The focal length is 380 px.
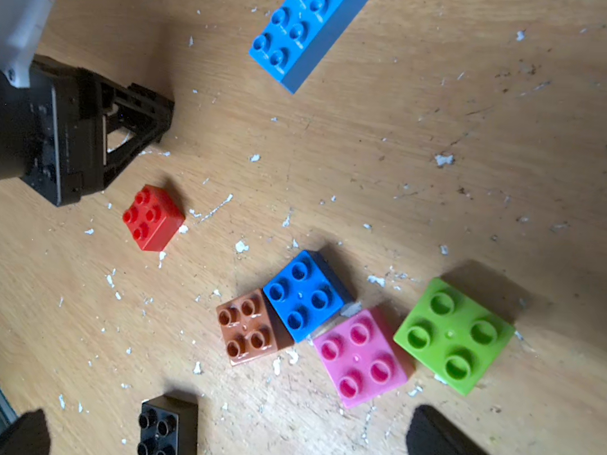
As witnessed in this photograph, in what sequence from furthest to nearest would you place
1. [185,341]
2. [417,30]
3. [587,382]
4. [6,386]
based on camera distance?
[6,386] → [185,341] → [417,30] → [587,382]

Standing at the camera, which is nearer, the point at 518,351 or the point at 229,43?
the point at 518,351

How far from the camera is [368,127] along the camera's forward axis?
0.690 feet

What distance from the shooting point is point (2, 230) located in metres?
0.35

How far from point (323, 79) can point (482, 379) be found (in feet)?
0.52

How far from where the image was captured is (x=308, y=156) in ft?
0.73

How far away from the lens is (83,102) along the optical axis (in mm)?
178

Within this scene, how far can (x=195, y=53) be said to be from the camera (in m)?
0.26

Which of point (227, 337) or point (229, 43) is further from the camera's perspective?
point (229, 43)

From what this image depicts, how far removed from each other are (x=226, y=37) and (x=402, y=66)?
0.12 metres

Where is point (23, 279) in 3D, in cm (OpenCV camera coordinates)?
(-27.4, 4.8, 32.3)

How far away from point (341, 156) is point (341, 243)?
0.145 feet

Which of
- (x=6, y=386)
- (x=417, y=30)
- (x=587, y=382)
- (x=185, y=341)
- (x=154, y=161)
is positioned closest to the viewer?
(x=587, y=382)

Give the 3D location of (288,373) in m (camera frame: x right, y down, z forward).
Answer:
(-0.010, 0.074, 0.214)

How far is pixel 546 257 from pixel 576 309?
0.02 m

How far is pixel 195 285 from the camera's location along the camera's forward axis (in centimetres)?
24.4

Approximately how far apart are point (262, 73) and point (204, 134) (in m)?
0.05

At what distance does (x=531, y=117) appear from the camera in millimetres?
185

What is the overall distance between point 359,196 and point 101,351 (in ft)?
0.73

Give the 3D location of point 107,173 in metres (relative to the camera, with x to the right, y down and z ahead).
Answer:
(-0.118, -0.031, 0.208)

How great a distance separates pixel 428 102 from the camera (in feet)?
0.66

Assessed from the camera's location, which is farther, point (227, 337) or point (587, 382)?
point (227, 337)

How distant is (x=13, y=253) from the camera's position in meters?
0.34
